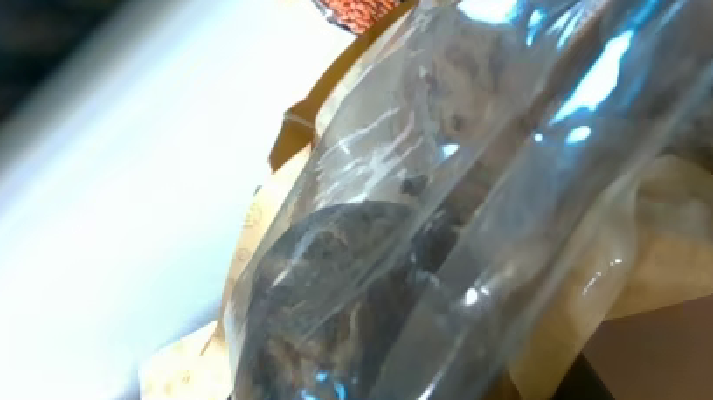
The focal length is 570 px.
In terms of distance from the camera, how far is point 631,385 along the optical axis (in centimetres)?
44.1

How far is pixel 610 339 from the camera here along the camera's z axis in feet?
1.530

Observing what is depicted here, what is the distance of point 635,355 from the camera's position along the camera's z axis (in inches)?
17.63

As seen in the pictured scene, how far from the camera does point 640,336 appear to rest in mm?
452

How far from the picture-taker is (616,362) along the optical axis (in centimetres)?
45.6

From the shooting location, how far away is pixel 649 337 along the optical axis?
17.57 inches

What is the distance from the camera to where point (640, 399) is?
0.432 m
